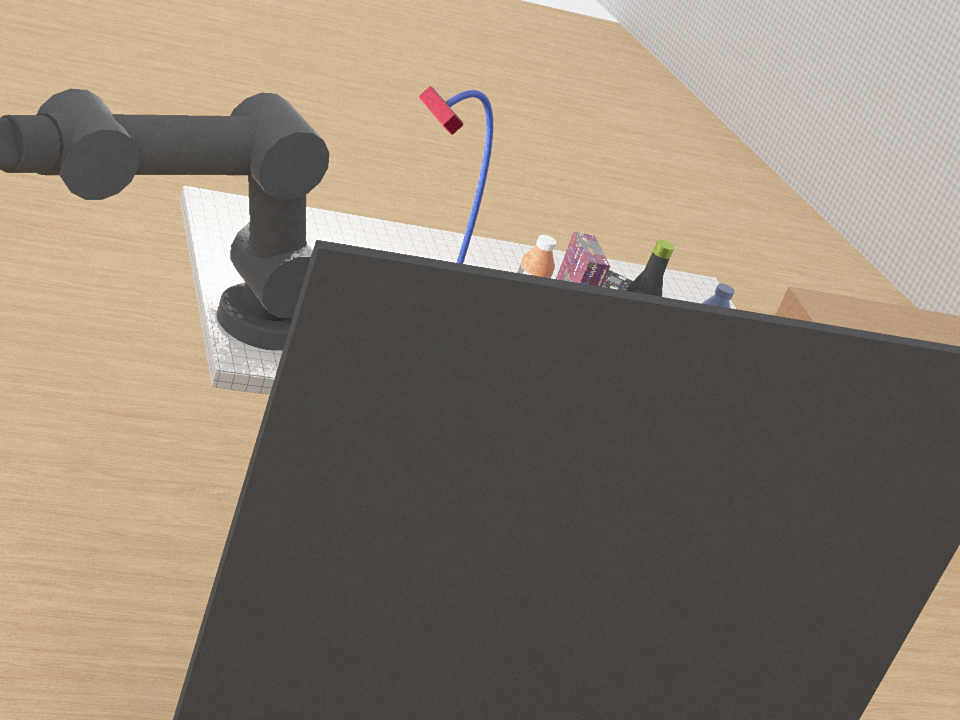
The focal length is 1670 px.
> Could you estimate how far pixel column 263, row 307 is from the camera?
8 feet.
> Tell me the distance from the viewpoint to pixel column 188, row 301.
14 feet.
> Quick one: depth of pixel column 248, row 299?
8 feet.
> What's the camera depth reading for pixel column 280, row 263?
8 feet.
> Camera-to-pixel column 285, row 174 range?
7 feet.
> Which is the more distant of pixel column 245, row 432 and pixel column 51, row 109?
Pixel column 245, row 432.
> how far between pixel column 245, row 432 and pixel column 263, row 307
5 feet.
> Please determine how far apart pixel column 248, row 299 and pixel column 188, row 301 are.
6 feet.
